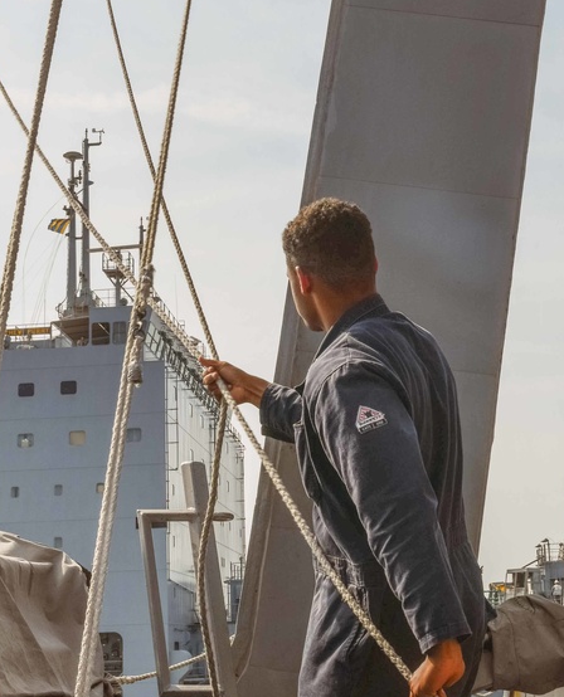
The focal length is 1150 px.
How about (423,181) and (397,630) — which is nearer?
(397,630)

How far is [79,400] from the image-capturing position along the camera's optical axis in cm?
1964

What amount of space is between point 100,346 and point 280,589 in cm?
1667

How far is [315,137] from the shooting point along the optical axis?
3899 millimetres

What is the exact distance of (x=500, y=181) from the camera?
3.81 meters

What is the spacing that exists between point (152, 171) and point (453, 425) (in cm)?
117

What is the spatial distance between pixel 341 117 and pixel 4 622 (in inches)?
81.1

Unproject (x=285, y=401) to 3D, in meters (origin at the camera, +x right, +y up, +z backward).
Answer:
(0.01, -0.10, -2.24)

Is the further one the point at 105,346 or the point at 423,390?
the point at 105,346

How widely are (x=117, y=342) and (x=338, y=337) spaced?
1816 centimetres

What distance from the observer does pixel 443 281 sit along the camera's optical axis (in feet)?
12.3

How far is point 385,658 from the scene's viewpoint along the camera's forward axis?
1.80 meters

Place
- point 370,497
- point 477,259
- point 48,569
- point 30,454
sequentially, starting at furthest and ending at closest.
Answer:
point 30,454 > point 477,259 > point 48,569 > point 370,497

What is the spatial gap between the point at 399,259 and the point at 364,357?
1.92 meters

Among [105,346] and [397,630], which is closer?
[397,630]

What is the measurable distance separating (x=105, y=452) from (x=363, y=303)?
17.6m

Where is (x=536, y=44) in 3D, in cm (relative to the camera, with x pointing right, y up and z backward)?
(84, 100, -388)

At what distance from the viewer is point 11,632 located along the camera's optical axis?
8.68 feet

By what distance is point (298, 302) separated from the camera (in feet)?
7.26

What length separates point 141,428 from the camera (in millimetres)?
19236

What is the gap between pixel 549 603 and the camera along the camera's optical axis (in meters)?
2.44

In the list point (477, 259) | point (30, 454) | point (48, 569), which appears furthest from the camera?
point (30, 454)

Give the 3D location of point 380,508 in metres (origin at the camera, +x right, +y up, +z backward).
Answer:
(0.15, -0.24, -1.71)
